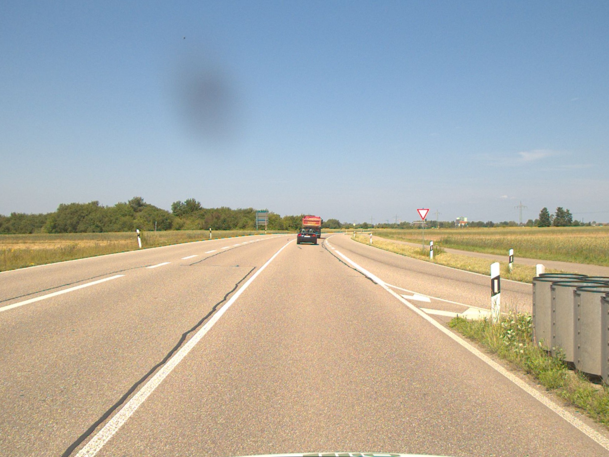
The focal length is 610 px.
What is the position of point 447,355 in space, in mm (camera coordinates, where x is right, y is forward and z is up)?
(1738, 7468, -1477)

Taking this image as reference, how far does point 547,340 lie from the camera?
6929mm

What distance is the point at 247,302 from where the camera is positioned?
12.2 m

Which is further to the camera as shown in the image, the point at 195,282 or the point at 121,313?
the point at 195,282

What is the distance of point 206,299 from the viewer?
12.6 meters

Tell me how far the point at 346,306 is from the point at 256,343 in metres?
4.15

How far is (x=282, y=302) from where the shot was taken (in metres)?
12.3

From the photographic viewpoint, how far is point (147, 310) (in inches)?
428

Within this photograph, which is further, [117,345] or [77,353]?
[117,345]

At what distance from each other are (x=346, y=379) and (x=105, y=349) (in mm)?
3142

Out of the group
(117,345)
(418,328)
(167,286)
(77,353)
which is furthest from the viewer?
(167,286)

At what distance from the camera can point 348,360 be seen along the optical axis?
23.3 feet

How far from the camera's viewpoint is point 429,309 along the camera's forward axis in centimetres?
1167

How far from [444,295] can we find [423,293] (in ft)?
1.88

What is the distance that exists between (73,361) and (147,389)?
5.57 ft

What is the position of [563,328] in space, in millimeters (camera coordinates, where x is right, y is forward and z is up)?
(2873, 6750, -1050)

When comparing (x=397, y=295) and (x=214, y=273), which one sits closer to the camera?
(x=397, y=295)

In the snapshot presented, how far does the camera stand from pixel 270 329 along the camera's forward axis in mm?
9205

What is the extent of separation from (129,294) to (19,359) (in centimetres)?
645

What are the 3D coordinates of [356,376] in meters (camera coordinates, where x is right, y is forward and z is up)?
(0.54, 6.38, -1.47)

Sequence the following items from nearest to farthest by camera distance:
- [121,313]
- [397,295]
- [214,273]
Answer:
[121,313]
[397,295]
[214,273]

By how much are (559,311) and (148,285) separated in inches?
428

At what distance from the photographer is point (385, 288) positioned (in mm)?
15551
